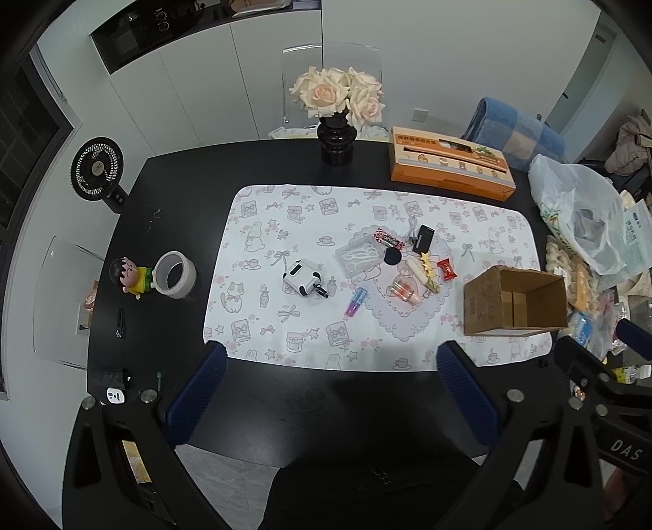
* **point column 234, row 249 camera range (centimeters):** 49.4
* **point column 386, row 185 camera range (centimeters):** 54.7
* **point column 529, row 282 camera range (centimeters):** 37.8
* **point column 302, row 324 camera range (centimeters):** 44.1
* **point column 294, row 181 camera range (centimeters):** 55.4
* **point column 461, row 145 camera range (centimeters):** 51.6
